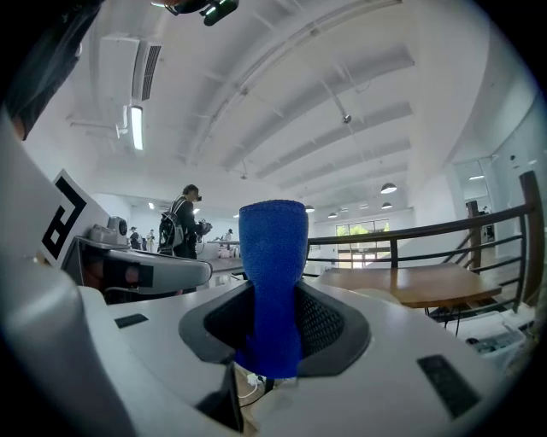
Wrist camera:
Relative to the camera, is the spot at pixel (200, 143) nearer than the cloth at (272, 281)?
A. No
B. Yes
A.
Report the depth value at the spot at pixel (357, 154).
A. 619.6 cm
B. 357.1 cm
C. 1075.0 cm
B.
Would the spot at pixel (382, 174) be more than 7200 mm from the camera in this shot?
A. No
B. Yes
A.
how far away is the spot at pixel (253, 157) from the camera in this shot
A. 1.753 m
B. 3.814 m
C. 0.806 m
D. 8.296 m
B.
